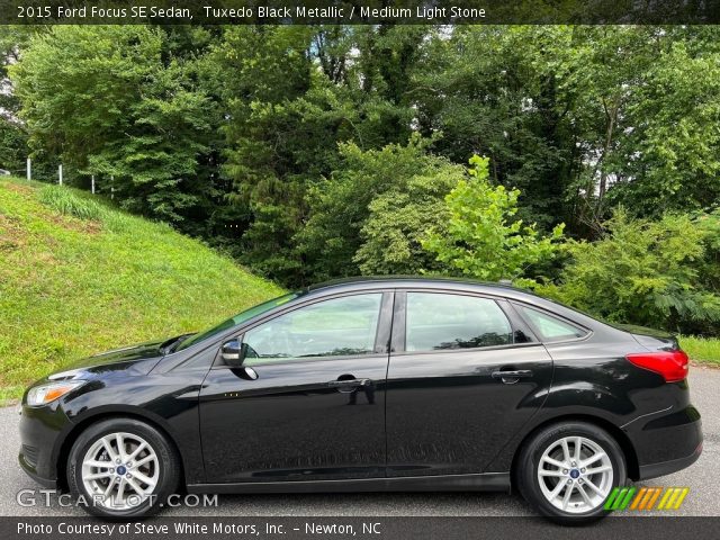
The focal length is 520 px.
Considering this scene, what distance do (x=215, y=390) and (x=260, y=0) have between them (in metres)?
20.6

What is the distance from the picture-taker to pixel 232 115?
21.0m

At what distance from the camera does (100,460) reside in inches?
127

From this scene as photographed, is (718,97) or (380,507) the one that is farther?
(718,97)

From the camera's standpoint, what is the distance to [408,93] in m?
20.5

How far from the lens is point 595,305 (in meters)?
10.4

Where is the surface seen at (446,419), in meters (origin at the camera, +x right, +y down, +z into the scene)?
(0.53, 0.92, 3.19)

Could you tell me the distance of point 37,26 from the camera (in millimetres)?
25922

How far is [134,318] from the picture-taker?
9.60 meters

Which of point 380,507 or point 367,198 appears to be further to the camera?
point 367,198

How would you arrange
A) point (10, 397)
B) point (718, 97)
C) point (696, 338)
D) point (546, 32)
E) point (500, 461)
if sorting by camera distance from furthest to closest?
point (546, 32) → point (718, 97) → point (696, 338) → point (10, 397) → point (500, 461)

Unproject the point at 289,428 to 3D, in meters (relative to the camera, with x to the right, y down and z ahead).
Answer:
(-0.43, 0.97, 3.18)

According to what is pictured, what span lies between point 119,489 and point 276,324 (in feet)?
4.56

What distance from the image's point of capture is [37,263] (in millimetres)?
10305

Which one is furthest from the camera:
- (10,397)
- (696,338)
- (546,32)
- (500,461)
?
(546,32)

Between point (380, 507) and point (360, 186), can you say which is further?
point (360, 186)

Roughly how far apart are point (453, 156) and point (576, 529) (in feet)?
63.9

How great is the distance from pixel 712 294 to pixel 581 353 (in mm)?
9316

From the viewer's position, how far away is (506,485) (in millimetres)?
3236

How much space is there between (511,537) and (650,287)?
8.12 m

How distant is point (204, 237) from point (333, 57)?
9.36m

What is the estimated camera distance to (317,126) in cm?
2039

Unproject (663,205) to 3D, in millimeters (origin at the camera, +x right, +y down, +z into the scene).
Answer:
(8834, -1885, 15055)
